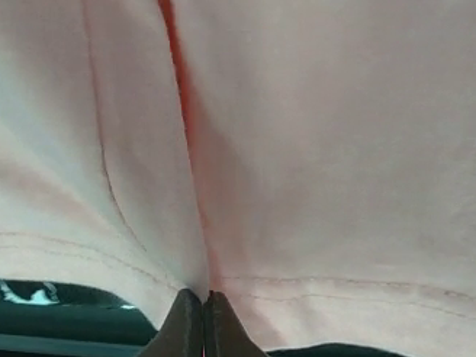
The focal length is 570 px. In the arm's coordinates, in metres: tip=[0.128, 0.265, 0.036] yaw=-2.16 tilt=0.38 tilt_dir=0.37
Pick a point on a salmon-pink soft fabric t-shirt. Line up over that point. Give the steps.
Salmon-pink soft fabric t-shirt: pixel (360, 106)
Spot straight below the gripper: (225, 259)
Gap right in the picture: about 0.030 m
Gap up in the picture: about 0.050 m
Picture right, in the arm's axes = (cos(yaw), sin(yaw)) = (cos(-2.16), sin(-2.16)) = (-0.556, -0.831)
Picture up, in the arm's axes = (-sin(yaw), cos(yaw)) = (0.831, -0.556)
Move = gap right * picture right + gap up * picture up = 0.030 * (-0.556, -0.831) + 0.050 * (0.831, -0.556) = (0.025, -0.053) m
Target = tip + move = (0.128, 0.265) + (0.025, -0.053) = (0.153, 0.212) m
Length of the move = sqrt(0.025^2 + (-0.053)^2) = 0.059 m
Lined up before moving (within 0.02 m)? 0.059 >= 0.02, so no
